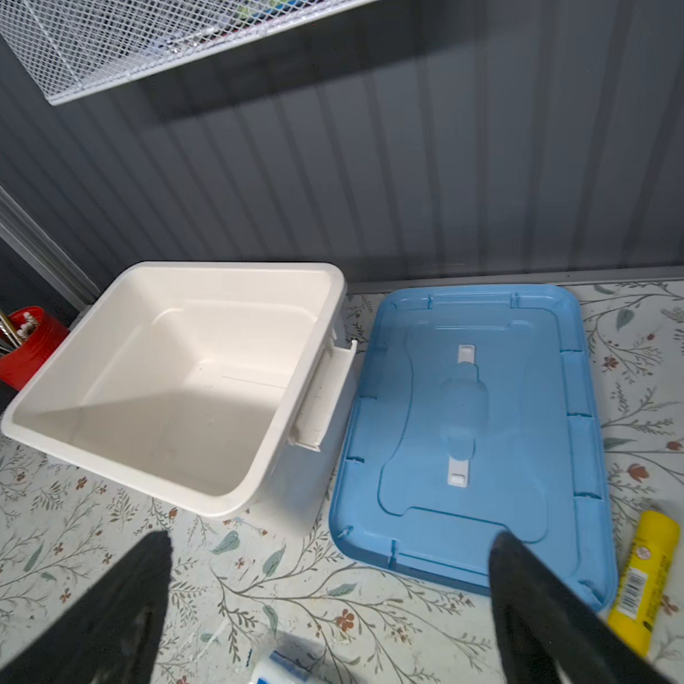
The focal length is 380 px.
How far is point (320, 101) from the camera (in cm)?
44.4
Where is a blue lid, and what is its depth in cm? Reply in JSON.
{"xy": [472, 452], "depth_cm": 39.3}
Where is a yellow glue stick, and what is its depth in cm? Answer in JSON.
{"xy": [643, 578], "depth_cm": 28.2}
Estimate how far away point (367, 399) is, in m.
0.47
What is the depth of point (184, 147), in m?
0.54
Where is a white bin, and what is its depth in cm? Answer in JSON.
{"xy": [191, 395], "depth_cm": 57.3}
